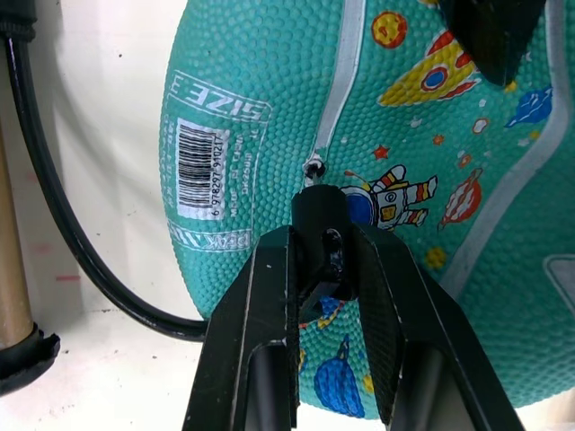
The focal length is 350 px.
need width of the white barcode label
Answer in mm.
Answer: 13
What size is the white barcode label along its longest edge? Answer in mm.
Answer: 27
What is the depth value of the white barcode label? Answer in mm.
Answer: 96
